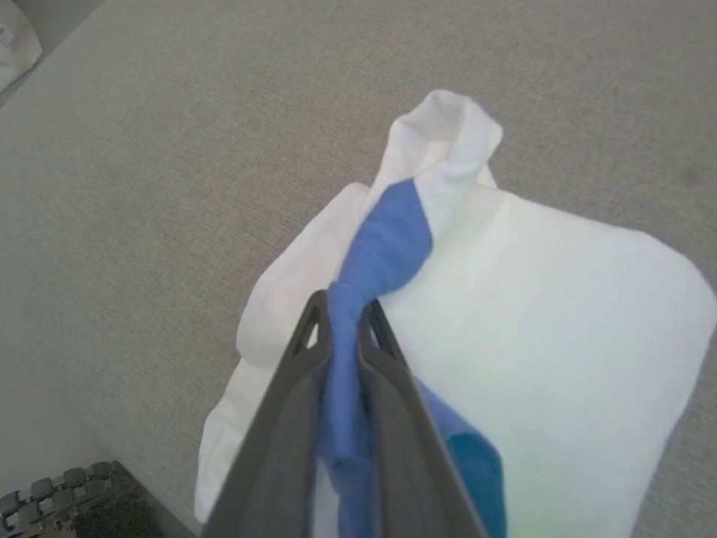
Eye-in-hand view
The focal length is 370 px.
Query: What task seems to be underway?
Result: The gripper seems to be picking up or folding a piece of cloth.
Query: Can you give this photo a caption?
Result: A dark two-fingered gripper pinches a white and blue cloth on a grey surface.
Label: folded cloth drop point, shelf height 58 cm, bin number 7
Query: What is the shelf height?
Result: The shelf height is 58 cm.
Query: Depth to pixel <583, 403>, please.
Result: 16.0 cm
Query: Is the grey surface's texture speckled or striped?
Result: Speckled
